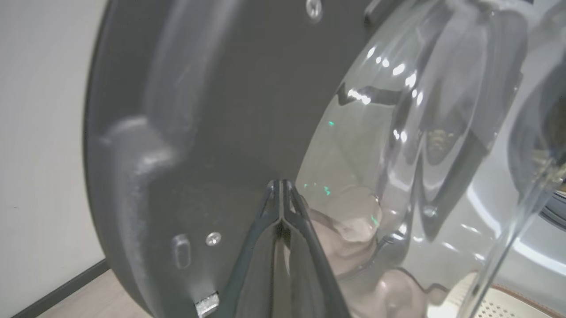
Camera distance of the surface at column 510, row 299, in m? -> 0.386 m
